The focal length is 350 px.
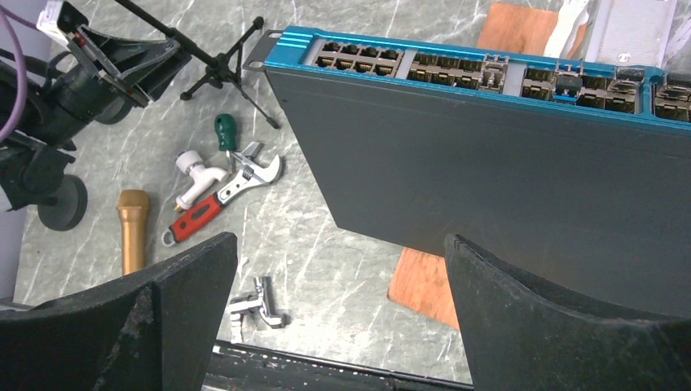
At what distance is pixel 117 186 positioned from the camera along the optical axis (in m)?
0.650

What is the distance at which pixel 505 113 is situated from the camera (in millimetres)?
205

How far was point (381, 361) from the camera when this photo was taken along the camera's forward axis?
0.490m

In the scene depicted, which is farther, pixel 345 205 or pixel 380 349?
pixel 380 349

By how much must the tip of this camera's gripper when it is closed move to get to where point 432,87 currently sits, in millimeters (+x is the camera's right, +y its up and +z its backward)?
(54, 82, -61)

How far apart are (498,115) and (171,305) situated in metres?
0.192

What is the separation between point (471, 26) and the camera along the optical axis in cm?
50.6

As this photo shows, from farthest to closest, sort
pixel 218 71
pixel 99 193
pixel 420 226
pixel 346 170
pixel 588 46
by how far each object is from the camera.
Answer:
pixel 99 193 → pixel 218 71 → pixel 420 226 → pixel 346 170 → pixel 588 46

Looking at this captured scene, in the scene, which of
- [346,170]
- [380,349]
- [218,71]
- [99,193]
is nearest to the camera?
[346,170]

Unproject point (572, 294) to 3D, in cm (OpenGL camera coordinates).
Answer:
(5.2, -2.4, -8.3)

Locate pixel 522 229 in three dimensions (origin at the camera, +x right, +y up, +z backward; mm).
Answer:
(155, -32, -320)

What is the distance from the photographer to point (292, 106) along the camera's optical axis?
0.274 m

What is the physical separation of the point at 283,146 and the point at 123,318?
19.77 inches

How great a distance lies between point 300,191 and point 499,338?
1.561ft

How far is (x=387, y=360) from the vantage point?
48.8 centimetres

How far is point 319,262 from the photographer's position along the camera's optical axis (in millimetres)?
529

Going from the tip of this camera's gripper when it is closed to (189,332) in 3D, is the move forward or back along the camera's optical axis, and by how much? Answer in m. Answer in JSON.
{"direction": "back", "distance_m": 0.041}

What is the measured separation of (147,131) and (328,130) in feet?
1.667

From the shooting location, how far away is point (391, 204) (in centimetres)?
36.8

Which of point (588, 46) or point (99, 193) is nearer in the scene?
point (588, 46)

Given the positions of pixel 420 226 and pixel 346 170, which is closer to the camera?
pixel 346 170

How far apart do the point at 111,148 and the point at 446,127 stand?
675 mm

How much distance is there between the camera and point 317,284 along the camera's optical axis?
52.7 centimetres

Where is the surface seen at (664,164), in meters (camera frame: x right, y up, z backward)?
(0.176, 0.017, -0.196)

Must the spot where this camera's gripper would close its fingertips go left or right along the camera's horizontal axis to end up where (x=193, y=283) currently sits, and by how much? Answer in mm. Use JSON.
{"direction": "left", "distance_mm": 44}

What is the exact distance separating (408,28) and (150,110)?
1.583 ft

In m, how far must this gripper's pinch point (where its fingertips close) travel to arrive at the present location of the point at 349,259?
0.377
